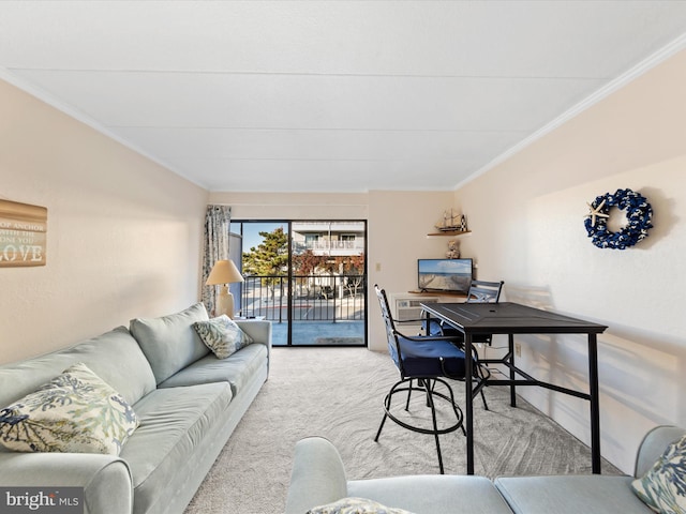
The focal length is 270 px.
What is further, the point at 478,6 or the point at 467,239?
the point at 467,239

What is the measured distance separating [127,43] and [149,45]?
11cm

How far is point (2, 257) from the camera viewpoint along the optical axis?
5.18ft

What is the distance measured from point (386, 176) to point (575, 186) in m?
2.02

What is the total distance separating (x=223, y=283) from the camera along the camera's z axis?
3334 mm

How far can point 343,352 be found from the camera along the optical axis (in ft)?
13.0

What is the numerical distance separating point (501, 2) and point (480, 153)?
5.99 ft

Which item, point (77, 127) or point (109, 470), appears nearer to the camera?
point (109, 470)

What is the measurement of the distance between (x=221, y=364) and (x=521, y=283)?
284 centimetres

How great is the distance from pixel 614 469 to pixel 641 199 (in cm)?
167

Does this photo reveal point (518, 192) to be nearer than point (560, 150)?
No

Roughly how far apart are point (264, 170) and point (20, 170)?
200 centimetres

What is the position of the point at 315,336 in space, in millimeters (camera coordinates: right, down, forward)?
(-457, 1335, 4551)

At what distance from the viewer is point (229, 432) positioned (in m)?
2.00

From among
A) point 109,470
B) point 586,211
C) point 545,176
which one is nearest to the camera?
point 109,470

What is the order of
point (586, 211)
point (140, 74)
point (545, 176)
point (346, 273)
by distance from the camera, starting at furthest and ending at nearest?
point (346, 273), point (545, 176), point (586, 211), point (140, 74)

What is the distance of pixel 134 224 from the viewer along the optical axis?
266cm

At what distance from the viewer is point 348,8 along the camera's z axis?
3.93 feet

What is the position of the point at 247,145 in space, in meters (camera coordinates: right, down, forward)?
(-0.92, -1.07, 2.61)

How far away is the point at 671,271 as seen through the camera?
143 centimetres

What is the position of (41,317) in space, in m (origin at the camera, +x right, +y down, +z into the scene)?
(-1.99, 0.40, 1.80)

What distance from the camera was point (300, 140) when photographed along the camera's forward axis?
2.50 metres

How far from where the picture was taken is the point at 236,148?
106 inches
